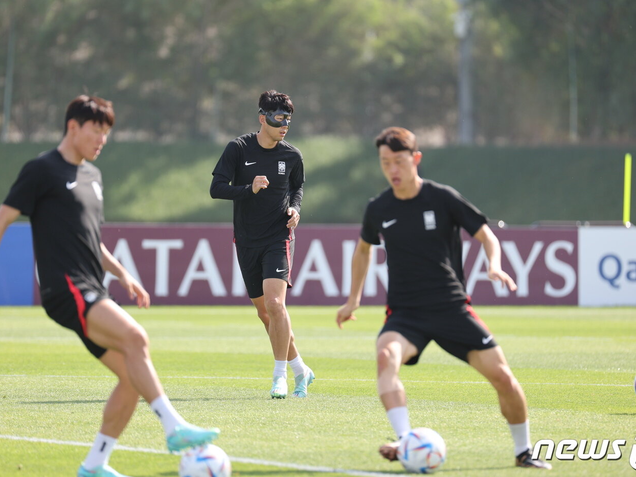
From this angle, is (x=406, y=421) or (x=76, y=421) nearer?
(x=406, y=421)

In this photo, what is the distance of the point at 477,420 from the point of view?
15763 mm

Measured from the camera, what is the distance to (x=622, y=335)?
1272 inches

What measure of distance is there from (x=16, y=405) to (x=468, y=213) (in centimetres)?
605

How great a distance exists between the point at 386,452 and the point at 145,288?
1242 inches

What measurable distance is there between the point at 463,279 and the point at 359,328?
23.1m

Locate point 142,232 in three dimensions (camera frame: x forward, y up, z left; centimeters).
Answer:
(4348, 13, 372)

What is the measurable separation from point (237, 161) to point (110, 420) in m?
7.47

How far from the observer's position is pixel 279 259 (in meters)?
18.4

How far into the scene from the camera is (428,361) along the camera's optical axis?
26.0 meters

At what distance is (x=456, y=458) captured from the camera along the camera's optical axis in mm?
12623

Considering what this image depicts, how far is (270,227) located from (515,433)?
6630mm

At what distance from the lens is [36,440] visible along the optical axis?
13.9m

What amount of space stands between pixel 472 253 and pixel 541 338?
13212 mm

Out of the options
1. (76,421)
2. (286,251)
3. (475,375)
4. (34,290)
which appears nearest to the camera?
(76,421)

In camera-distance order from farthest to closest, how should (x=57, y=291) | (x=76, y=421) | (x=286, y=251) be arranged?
(x=286, y=251)
(x=76, y=421)
(x=57, y=291)

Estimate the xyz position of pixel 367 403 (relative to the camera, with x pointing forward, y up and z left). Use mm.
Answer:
(17562, -1408, -422)

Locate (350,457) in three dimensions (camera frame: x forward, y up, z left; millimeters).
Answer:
(12625, -1348, -200)

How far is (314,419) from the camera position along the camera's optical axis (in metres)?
15.6

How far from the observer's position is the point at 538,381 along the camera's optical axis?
21041 millimetres

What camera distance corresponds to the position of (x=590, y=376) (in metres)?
22.0

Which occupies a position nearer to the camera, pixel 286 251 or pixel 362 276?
pixel 362 276
